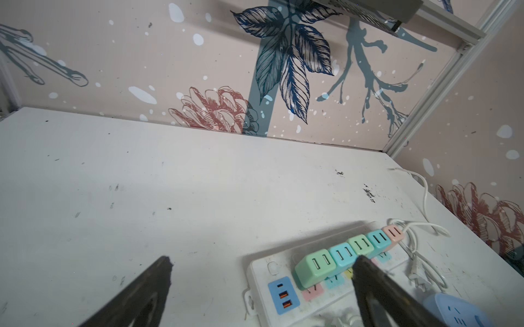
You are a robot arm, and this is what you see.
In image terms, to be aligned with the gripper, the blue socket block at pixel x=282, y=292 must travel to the left.
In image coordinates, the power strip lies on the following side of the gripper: right.
